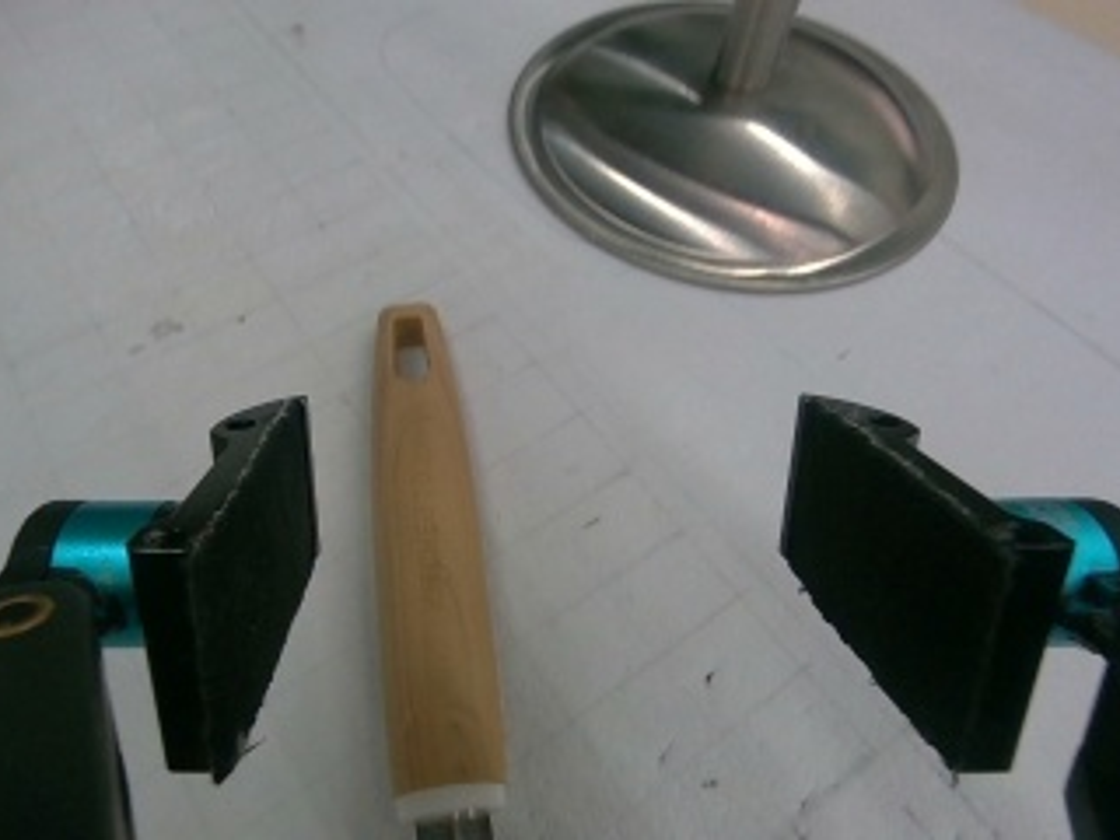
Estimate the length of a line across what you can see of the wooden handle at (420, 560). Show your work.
Physical span ≈ 2.2 cm
Edge pixels: (378, 565), (482, 555)
Span in pixels = sqrt((482 - 378)^2 + (565 - 555)^2) = 104 px
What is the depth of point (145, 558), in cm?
6.8
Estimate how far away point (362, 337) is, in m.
0.21
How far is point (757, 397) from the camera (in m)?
0.20
